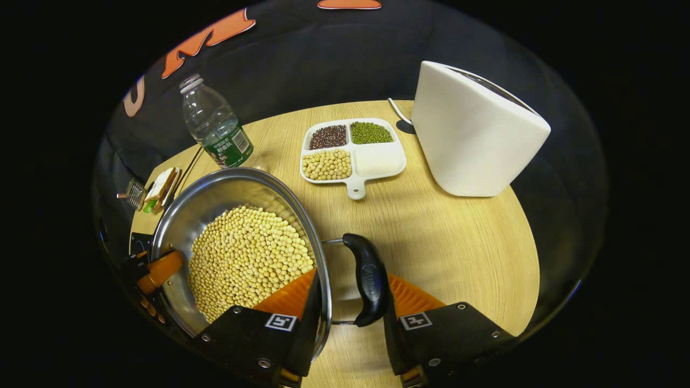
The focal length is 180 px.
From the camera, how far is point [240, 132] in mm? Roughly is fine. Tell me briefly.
Maybe 172 mm.
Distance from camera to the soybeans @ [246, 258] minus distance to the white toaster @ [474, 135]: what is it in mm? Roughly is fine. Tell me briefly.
Roughly 52 mm farther from the camera.
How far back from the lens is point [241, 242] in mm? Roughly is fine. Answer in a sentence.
Point [241, 242] sits about 180 mm away.
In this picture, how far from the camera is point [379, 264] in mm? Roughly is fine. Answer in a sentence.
It's about 112 mm away.
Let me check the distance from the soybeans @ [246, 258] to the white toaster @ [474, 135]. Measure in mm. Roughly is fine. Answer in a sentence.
It comes to 282 mm.
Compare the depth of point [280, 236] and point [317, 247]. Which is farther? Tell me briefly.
point [280, 236]
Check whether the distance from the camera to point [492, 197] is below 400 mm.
yep
